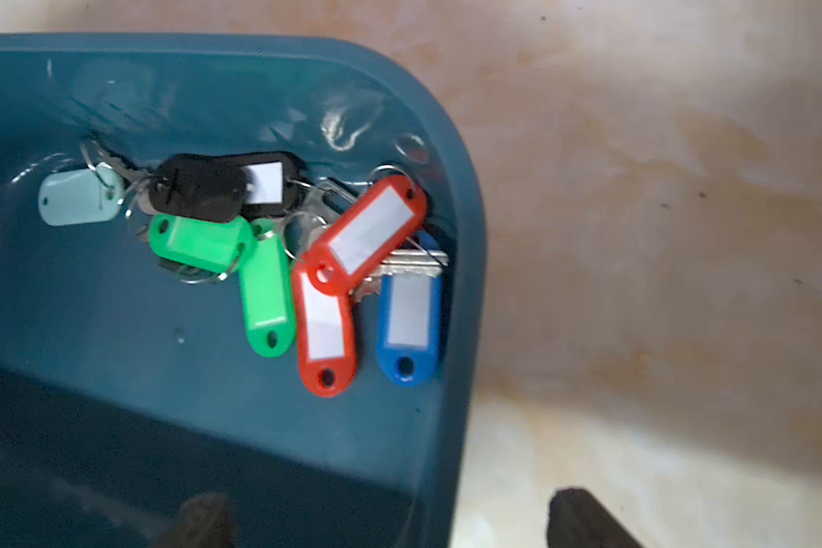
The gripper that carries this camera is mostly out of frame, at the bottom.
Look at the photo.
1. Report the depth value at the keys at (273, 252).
Close to 18.0 cm.
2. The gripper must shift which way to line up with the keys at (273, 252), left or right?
I'm going with left.
